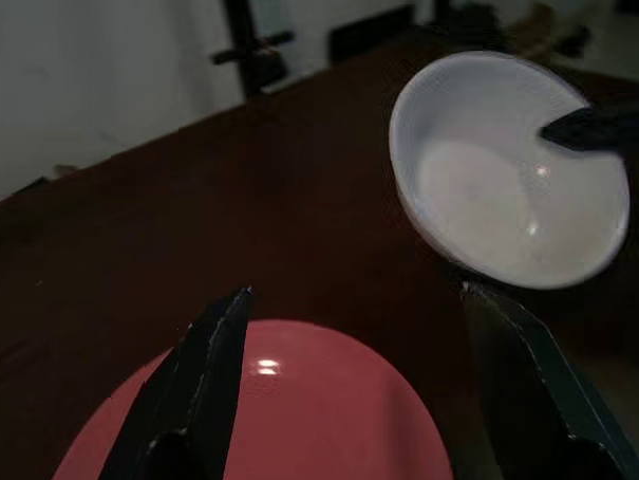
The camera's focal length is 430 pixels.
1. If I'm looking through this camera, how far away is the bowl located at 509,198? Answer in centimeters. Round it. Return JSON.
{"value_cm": 29}
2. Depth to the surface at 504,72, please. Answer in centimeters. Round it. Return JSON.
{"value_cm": 29}
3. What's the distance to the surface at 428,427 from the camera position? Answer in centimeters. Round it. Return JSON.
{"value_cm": 22}
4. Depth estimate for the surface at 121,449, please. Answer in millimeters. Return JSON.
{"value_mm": 61}
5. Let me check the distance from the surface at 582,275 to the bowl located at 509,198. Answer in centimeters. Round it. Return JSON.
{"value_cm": 8}
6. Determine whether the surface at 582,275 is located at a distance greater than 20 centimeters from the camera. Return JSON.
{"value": true}
